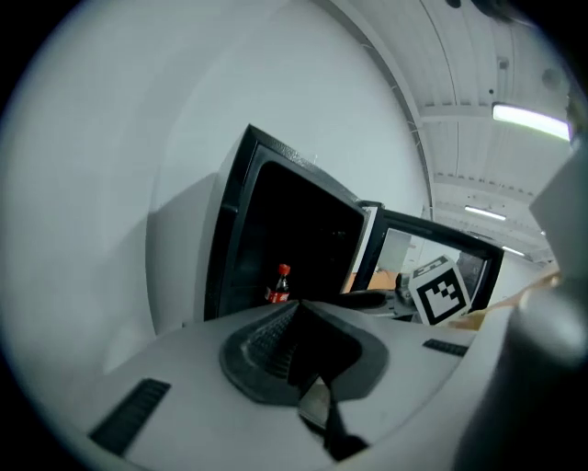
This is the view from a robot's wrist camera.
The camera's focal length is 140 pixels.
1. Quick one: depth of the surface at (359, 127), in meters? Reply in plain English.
In camera coordinates, the surface at (359, 127) has a depth of 0.778 m.
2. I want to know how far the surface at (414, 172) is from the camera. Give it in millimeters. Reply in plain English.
The surface at (414, 172) is at a depth of 1760 mm.
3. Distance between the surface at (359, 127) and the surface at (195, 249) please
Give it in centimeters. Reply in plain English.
The real-world distance between the surface at (359, 127) and the surface at (195, 249) is approximately 119.0 cm.
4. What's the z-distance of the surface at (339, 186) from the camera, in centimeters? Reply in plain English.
The surface at (339, 186) has a depth from the camera of 27.9 cm.
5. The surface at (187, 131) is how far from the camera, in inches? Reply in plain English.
The camera is separated from the surface at (187, 131) by 12.8 in.
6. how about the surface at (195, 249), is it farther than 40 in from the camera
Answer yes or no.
No.
